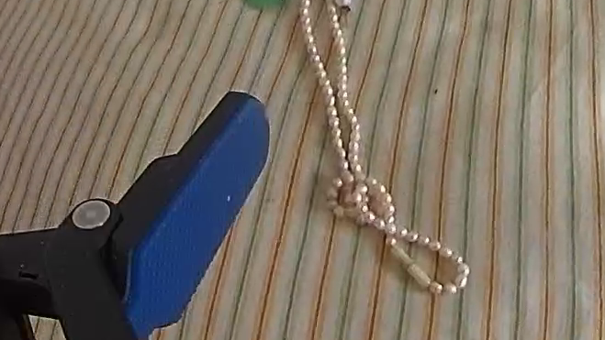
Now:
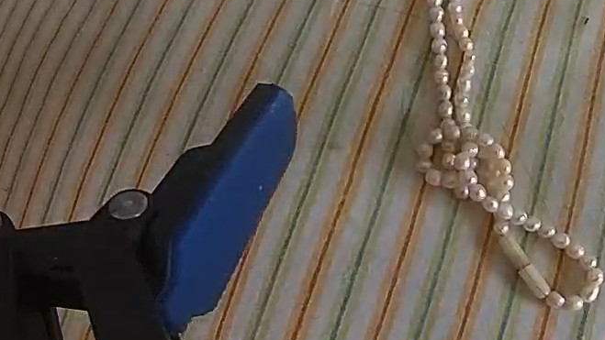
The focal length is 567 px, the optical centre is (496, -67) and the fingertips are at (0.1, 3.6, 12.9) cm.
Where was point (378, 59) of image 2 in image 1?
[294, 136]
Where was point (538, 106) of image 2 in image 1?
[407, 154]
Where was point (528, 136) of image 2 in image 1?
[402, 176]
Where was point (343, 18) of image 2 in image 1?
[267, 110]
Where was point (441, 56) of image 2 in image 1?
[335, 128]
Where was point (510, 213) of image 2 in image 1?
[395, 229]
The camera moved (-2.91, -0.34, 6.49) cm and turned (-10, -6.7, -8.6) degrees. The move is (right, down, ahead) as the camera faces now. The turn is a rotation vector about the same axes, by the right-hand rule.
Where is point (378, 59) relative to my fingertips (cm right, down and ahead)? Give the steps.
In image 1: (294, 136)
Lens distortion: too large to triangulate
Depth by eye ≈ 15.1 cm
Right of the camera ≈ -3.2 cm
Down from the camera ≈ 3.5 cm
Offset = (right, down, depth) - fingertips = (-3.2, 3.5, 15.1) - (0.1, 3.6, 12.9) = (-3.3, -0.1, 2.2) cm
Between the fingers? no
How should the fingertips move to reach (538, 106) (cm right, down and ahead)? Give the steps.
In image 1: (407, 154)
Lens distortion: too large to triangulate
Depth by eye ≈ 14.4 cm
Right of the camera = (x - centre x) · depth / focal length = (538 - 496) · 14.4 / 567 = 1.1 cm
Down from the camera = (y - centre y) · depth / focal length = (106 - (-67)) · 14.4 / 567 = 4.4 cm
Offset = (right, down, depth) - fingertips = (1.1, 4.4, 14.4) - (0.1, 3.6, 12.9) = (1.0, 0.8, 1.5) cm
Between the fingers? maybe
